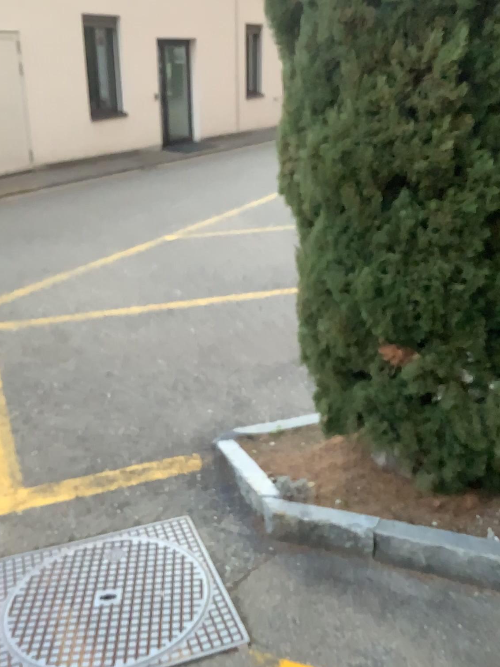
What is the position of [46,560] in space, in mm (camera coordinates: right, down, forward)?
(-666, 744, 2341)

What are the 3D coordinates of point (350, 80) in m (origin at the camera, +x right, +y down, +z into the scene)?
(0.26, -0.65, 1.85)

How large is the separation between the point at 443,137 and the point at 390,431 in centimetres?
94

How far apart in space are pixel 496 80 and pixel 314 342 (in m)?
0.96

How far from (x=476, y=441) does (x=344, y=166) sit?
3.17ft

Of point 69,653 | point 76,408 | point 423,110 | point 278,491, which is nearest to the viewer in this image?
point 423,110

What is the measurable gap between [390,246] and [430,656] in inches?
43.3

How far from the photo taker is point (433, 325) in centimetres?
207

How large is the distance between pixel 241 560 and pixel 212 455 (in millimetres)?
714

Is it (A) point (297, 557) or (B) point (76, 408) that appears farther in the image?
(B) point (76, 408)

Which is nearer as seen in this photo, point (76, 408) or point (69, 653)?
point (69, 653)

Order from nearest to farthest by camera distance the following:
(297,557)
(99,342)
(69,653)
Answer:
(69,653)
(297,557)
(99,342)

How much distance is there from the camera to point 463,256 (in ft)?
6.35

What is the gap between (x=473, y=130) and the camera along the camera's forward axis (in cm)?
192

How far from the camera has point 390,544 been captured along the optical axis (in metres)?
2.21

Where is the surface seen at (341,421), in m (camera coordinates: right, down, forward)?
(0.31, 0.30, 2.38)

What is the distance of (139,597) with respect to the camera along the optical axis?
84.9 inches

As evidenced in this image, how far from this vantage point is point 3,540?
245cm

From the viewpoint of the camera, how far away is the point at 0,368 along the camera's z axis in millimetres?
3961

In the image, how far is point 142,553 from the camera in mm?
2356

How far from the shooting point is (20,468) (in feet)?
9.57

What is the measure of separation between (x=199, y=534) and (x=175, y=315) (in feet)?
8.16
